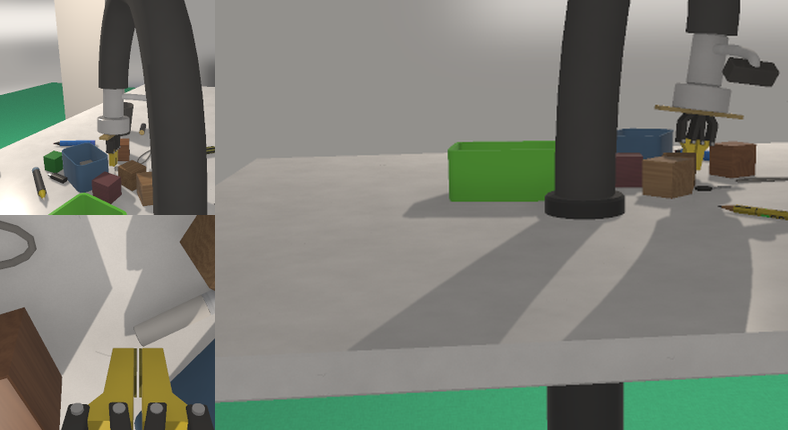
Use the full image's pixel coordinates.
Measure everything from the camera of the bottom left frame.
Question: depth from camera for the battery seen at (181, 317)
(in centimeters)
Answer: 15.2 centimeters

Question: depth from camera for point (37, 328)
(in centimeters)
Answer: 16.2 centimeters

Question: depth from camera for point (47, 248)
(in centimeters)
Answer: 14.0 centimeters

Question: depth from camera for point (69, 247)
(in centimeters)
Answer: 14.1 centimeters

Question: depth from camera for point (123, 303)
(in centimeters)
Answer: 15.7 centimeters

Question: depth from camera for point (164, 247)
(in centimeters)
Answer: 14.3 centimeters

